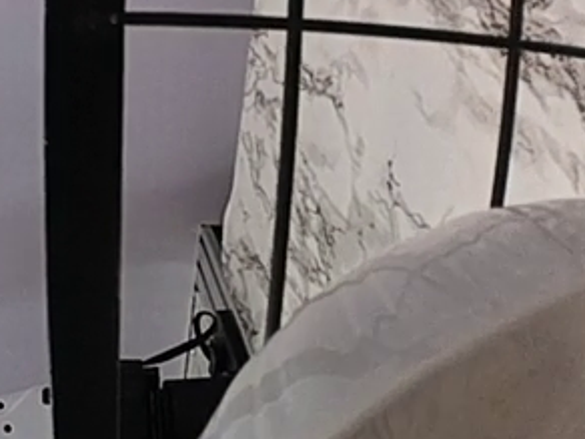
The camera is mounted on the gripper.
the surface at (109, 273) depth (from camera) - 12.7 centimeters
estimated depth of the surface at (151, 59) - 57.3 centimeters
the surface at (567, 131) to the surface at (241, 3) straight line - 41.7 centimeters
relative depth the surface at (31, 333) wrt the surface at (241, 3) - 9.9 centimeters
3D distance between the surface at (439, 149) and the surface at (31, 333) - 53.1 centimeters
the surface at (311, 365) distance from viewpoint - 8.0 centimeters
